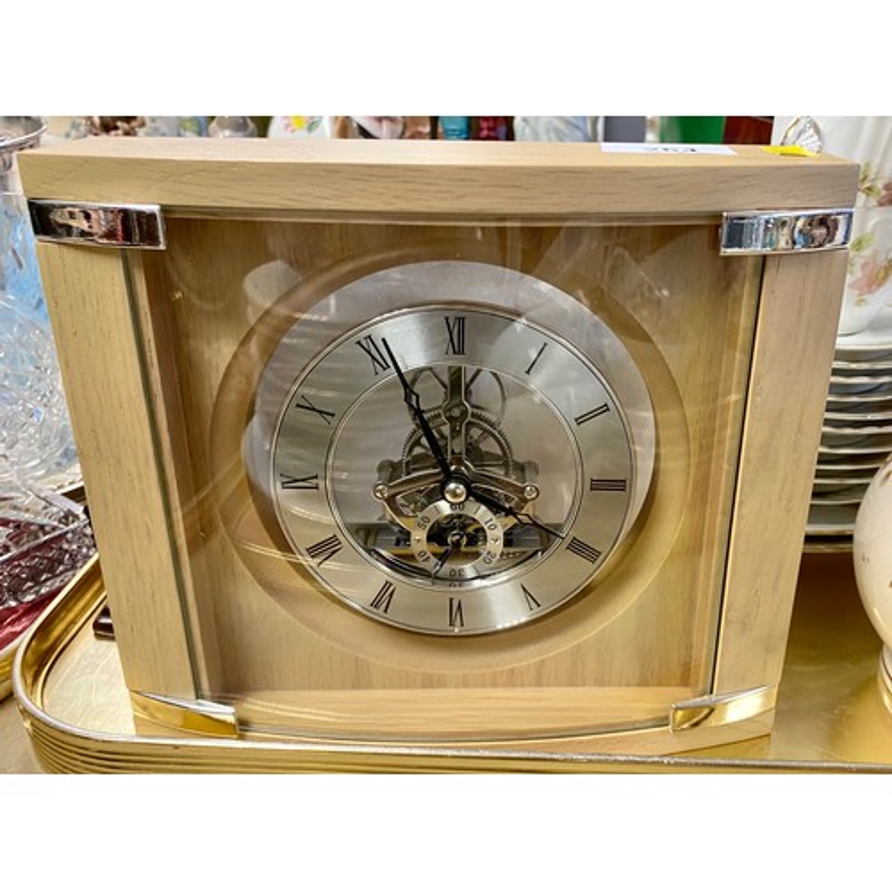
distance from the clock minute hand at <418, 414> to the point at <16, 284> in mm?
Around 193 mm.
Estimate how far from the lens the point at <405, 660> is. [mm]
Around 417 mm.
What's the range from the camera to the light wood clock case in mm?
Around 396 mm.
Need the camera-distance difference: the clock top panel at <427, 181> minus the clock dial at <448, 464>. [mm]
Around -53 mm.
